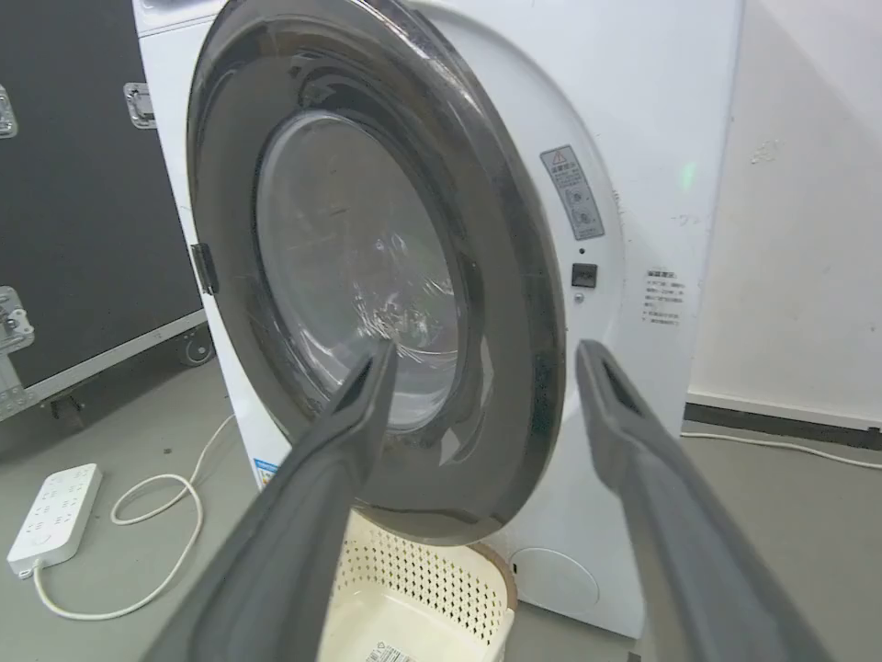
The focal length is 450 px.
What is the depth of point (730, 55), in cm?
29.2
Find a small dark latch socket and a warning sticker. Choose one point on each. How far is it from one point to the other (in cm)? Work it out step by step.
Small dark latch socket: at (583, 273), depth ≈ 40.7 cm
Warning sticker: at (572, 192), depth ≈ 38.4 cm
Difference in the image plane ≈ 6.8 cm
Depth difference = 40.7 - 38.4 = 2.3 cm
Total distance = sqrt(difference in the image plane^2 + depth difference^2) = sqrt(6.8^2 + 2.3^2) = 7.2 cm
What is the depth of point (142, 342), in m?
1.135
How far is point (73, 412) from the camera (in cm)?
105.2
